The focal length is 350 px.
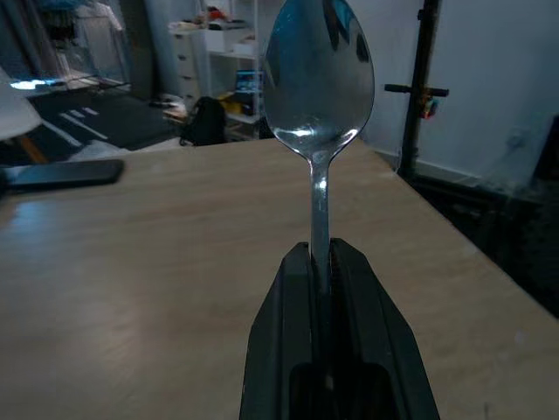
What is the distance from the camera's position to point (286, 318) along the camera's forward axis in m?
0.07

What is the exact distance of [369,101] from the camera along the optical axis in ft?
0.41

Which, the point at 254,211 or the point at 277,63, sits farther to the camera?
the point at 254,211

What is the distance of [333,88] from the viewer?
11.9 cm

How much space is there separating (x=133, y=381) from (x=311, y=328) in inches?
8.67

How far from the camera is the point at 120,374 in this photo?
24.5 cm

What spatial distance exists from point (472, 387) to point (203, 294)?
0.21 m

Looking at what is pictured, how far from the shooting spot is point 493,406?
0.21 m

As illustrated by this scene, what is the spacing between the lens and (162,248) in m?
0.37

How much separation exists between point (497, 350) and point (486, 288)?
0.06 metres

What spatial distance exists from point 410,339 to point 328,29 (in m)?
0.10

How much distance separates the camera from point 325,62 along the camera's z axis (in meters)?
0.12

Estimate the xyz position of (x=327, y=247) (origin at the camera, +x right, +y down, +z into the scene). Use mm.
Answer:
(13, 11, 98)

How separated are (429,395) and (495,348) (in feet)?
0.73

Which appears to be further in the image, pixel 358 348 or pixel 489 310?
pixel 489 310

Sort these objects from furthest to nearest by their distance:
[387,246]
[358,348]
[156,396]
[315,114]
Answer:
[387,246] → [156,396] → [315,114] → [358,348]

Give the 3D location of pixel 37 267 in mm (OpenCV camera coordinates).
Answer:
(-242, 61, 354)

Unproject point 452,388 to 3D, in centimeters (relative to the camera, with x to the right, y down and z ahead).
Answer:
(10.7, 11.2, 21.8)

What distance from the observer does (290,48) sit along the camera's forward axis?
4.84 inches

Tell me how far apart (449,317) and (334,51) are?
227 millimetres

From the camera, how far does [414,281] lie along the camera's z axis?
0.988 ft

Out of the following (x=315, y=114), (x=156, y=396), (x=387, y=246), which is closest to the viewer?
(x=315, y=114)
